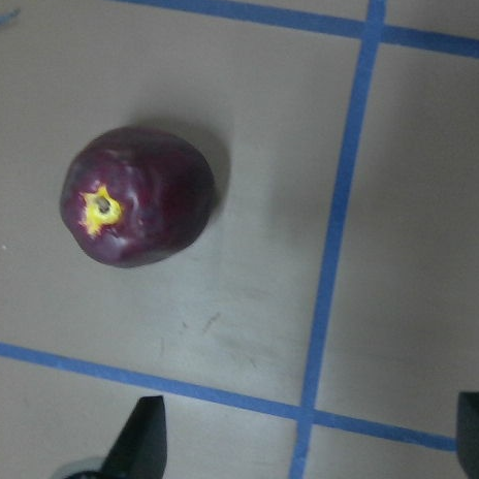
### The apple: how wide?
Options: 17.9 centimetres | 4.9 centimetres | 11.6 centimetres | 7.5 centimetres
7.5 centimetres

